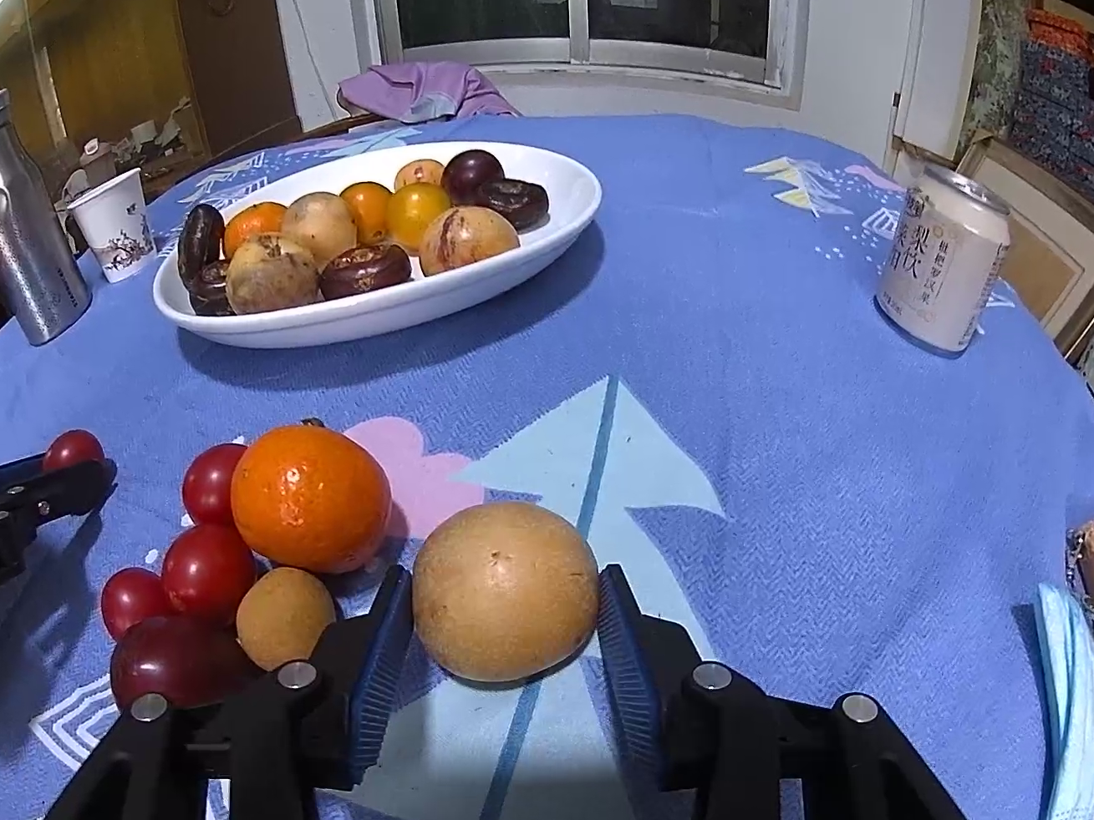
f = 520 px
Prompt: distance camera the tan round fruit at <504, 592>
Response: I'd estimate 103mm.

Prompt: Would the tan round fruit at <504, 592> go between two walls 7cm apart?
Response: yes

